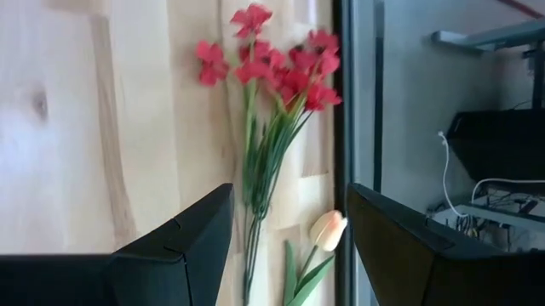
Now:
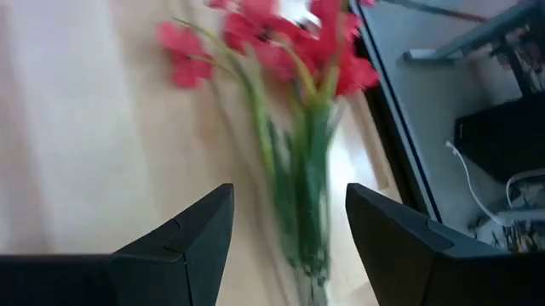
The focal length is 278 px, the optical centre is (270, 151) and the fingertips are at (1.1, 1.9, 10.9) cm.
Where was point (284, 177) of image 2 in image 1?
[254, 154]
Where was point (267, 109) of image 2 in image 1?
[256, 108]
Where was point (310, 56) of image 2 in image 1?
[291, 83]
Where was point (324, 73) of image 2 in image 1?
[296, 97]
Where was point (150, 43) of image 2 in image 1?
[189, 50]
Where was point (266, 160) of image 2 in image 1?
[246, 142]
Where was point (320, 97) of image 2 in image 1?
[288, 115]
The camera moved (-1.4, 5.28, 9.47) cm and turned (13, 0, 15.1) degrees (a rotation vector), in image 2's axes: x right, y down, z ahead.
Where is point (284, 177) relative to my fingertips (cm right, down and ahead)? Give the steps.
Match in image 1: (254, 154)
Lens distortion: small
With the camera's turn undone = (254, 154) rotated by (-13, 0, -15.1) degrees = (263, 222)
Shift in y = 222 − 177 = 45 px
Pixels from centre = 222 − 151 = 71 px
Depth = (focal length × move down − pixels from centre × move ahead) / shift = (278 × 5.28 − 71 × 9.47) / 45 = (1467.84 − 672.37) / 45 = 795.47 / 45 = 17.7 cm
Right of the camera = (x − centre x) × depth / focal length = (284 − 270) × 17.7 / 278 = 0.9 cm
Down from the camera = (y − centre y) × depth / focal length = (177 − 151) × 17.7 / 278 = 1.7 cm
From the fingertips = (right, down, depth) − fingertips = (0.9, 1.7, 17.7) − (1.1, 1.9, 10.9) = (-0.2, -0.2, 6.8) cm
Between the fingers? no
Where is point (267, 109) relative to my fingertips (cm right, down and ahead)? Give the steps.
Match in image 1: (256, 108)
Lens distortion: small
With the camera's turn undone = (256, 108) rotated by (-13, 0, -15.1) degrees = (254, 176)
Shift in y = 176 − 109 = 67 px
Pixels from centre = 176 − 151 = 25 px
Depth = (focal length × move down − pixels from centre × move ahead) / shift = (278 × 5.28 − 25 × 9.47) / 67 = (1467.84 − 236.75) / 67 = 1231.09 / 67 = 18.4 cm
Right of the camera = (x − centre x) × depth / focal length = (267 − 270) × 18.4 / 278 = -0.2 cm
Down from the camera = (y − centre y) × depth / focal length = (109 − 151) × 18.4 / 278 = -2.8 cm
From the fingertips = (right, down, depth) − fingertips = (-0.2, -2.8, 18.4) − (1.1, 1.9, 10.9) = (-1.3, -4.7, 7.5) cm
Between the fingers? no
